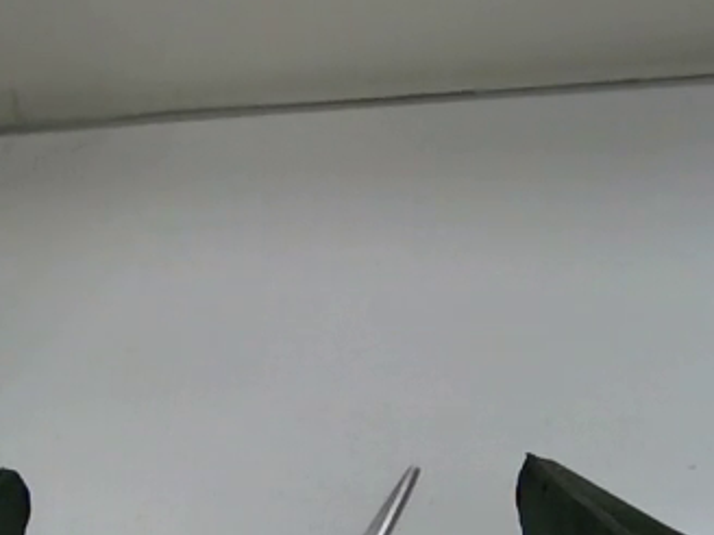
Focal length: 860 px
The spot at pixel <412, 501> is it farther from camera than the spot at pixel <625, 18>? No.
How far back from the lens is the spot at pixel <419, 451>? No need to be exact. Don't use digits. Twenty-one inches.
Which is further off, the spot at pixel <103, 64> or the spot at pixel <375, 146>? The spot at pixel <103, 64>.
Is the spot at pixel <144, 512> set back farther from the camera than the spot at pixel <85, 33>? No.
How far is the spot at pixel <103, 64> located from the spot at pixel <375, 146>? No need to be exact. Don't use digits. Thirteen inches.
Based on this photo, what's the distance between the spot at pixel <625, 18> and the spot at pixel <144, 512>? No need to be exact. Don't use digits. Twenty inches.
